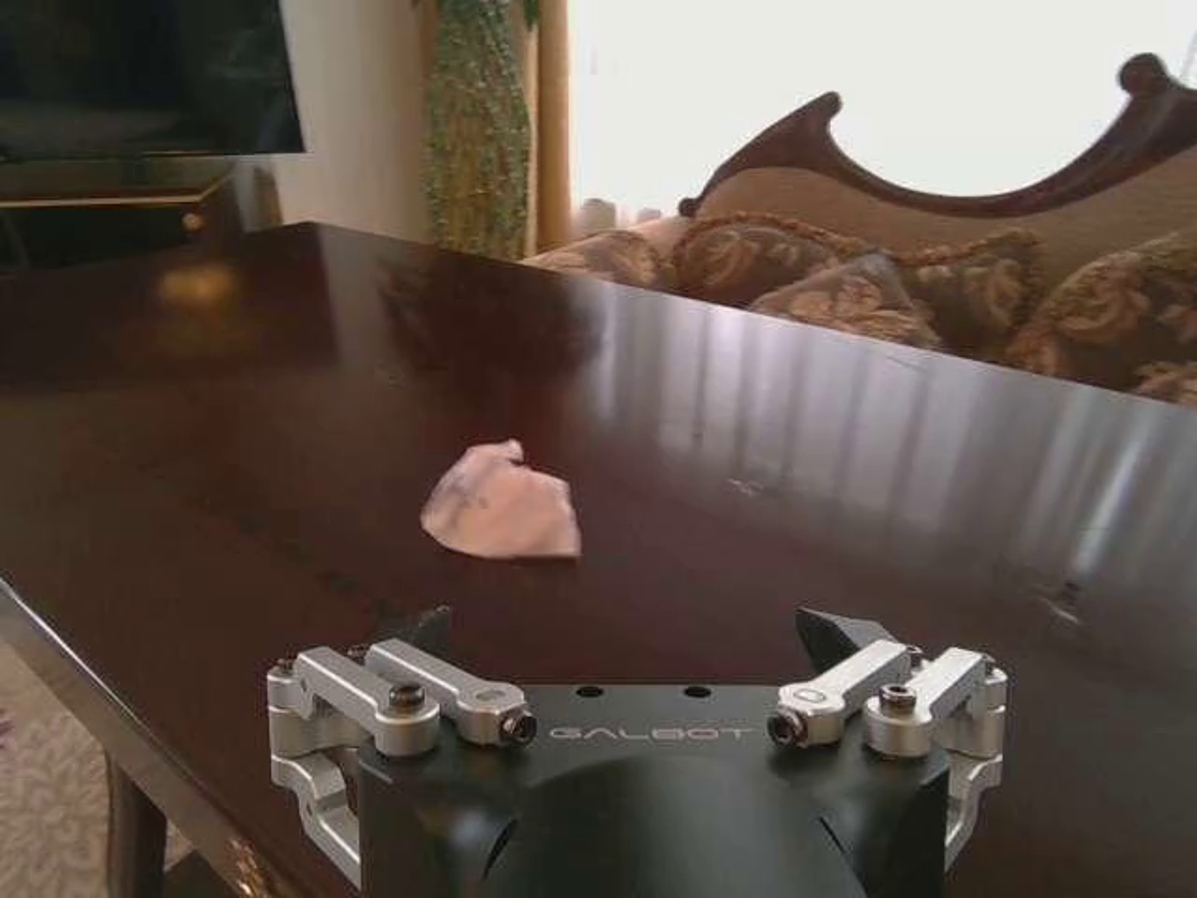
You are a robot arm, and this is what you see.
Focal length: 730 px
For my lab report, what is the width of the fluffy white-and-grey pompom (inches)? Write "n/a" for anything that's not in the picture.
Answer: n/a
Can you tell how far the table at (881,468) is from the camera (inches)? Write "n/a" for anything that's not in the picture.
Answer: 13 in
